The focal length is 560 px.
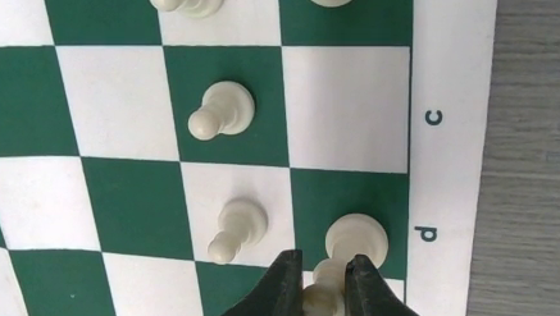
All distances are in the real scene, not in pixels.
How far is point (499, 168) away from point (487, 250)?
0.089ft

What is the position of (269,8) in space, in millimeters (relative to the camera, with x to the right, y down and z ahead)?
(-2, -42, 159)

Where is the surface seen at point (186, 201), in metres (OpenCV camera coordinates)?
(-0.031, 0.015, 0.189)

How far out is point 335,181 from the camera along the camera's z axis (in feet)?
0.561

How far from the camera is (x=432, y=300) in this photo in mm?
175

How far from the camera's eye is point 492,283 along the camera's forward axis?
0.168 metres

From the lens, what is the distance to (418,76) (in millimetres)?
153

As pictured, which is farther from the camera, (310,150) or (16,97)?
(16,97)

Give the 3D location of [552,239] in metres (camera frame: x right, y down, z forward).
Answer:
(0.082, 0.024, 0.158)

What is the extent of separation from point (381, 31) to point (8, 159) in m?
0.138

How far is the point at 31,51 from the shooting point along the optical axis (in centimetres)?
18.6

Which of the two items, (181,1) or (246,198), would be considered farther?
(246,198)

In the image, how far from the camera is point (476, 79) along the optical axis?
5.84 inches

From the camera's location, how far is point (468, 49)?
0.481 ft

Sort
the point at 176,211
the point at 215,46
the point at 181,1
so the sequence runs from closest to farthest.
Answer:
the point at 181,1, the point at 215,46, the point at 176,211

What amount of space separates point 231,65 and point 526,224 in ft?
0.327

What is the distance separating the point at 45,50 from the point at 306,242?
103 mm

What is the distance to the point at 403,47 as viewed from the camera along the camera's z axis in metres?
0.152

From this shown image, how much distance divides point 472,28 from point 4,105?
153mm

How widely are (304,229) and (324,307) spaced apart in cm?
4.6

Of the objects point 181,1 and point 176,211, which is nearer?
point 181,1

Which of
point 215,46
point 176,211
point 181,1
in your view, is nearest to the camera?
point 181,1

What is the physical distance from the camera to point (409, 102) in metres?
0.156
